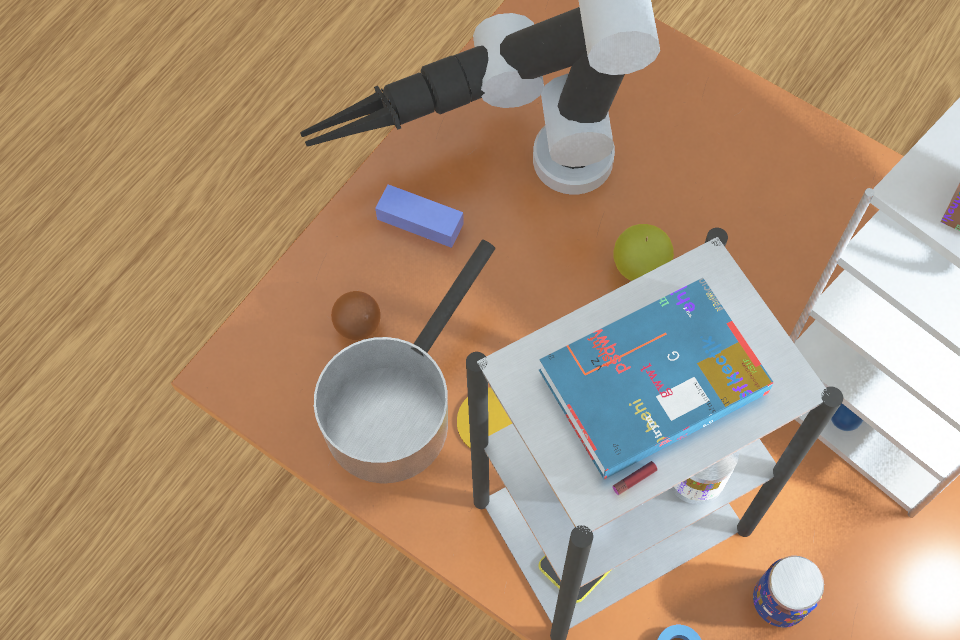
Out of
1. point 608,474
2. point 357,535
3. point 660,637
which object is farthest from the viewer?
point 357,535

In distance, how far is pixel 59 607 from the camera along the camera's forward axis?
2.329 meters

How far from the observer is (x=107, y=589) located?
2.341m

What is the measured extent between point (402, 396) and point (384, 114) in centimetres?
38.2

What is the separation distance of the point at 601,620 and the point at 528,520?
26.7cm

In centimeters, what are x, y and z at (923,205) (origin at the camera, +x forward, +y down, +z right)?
(123.7, -10.9, 42.4)

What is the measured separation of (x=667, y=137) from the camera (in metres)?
1.904

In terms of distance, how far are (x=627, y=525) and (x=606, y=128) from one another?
588 mm

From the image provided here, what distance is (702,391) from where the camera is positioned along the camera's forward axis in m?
1.202

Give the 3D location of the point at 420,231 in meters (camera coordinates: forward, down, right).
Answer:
(1.829, -0.125, -0.084)

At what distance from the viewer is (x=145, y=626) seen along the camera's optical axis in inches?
91.06

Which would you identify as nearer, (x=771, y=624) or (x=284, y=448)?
(x=771, y=624)

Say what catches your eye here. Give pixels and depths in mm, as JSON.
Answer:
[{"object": "jar", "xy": [788, 591], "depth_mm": 1528}, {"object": "book", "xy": [654, 377], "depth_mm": 1209}]

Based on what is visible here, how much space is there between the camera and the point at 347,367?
1.711m

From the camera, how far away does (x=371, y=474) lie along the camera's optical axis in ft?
5.439

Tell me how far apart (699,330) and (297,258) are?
767mm

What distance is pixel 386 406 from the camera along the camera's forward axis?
5.681 feet

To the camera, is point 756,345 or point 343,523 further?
point 343,523
